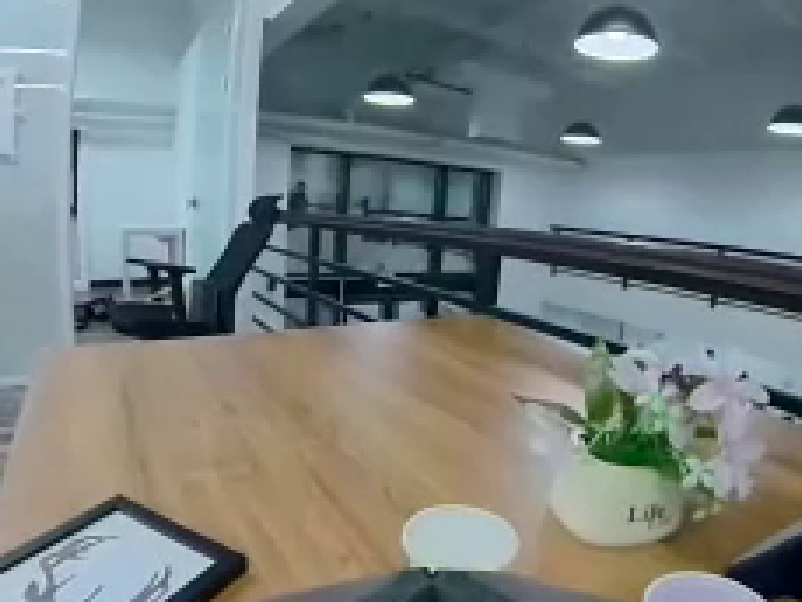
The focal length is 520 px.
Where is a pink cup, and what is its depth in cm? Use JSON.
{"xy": [709, 596], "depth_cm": 26.7}
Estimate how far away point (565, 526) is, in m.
0.472
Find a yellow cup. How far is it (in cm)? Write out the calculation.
Location: (460, 537)
Edges: (401, 539), (516, 539)
Size in pixels = 516 - 401 = 115 px
True size ≈ 7.7 cm
Distance = focal length × true size / size in pixels = 520 × 7.7 / 115 = 34.8 cm
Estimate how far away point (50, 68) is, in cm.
230.9
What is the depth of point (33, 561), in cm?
33.3
